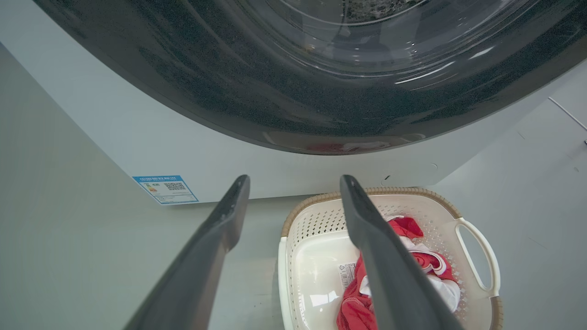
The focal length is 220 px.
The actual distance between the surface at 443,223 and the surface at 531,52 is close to 24.8 cm.
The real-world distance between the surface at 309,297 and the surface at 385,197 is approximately 20.5 cm.
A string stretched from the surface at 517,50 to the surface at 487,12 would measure 4.7 cm.
